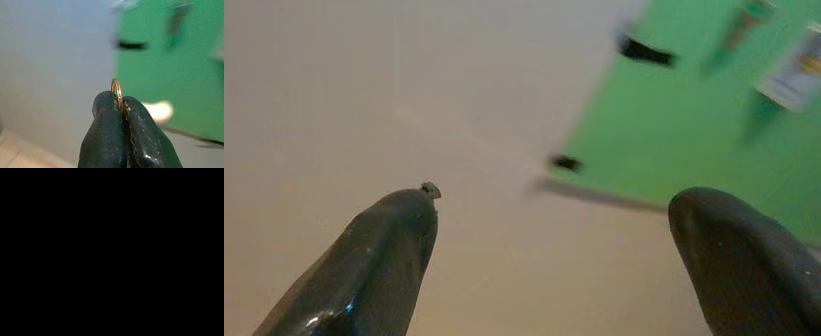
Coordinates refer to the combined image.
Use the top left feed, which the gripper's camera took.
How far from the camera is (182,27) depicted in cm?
30.5

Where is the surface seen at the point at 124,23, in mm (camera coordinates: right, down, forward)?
(23, -119, 343)

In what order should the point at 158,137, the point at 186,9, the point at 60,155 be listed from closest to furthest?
the point at 158,137, the point at 186,9, the point at 60,155

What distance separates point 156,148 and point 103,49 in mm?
352

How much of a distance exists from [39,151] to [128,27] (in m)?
0.812

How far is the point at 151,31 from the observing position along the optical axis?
0.329 m

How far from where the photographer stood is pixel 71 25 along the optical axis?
0.394 metres

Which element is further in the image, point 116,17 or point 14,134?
point 14,134

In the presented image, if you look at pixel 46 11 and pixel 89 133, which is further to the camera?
pixel 46 11

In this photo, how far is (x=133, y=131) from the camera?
6.5cm

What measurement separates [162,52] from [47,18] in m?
0.277

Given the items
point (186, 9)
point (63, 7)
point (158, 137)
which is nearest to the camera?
point (158, 137)

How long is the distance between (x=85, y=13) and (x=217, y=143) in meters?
0.422

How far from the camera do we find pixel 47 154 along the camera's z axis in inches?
33.39

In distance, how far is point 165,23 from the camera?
312 millimetres

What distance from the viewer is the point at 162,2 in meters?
0.296

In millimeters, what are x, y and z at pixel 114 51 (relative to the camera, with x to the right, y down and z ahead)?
(6, -71, 385)

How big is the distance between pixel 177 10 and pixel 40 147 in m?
0.846

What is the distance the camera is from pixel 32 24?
0.434 meters

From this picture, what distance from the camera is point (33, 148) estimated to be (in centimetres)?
87.9

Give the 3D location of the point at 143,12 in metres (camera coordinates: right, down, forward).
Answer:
(0.056, -0.129, 0.317)

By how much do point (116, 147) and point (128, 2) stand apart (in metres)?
0.312

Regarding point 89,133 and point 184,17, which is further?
point 184,17
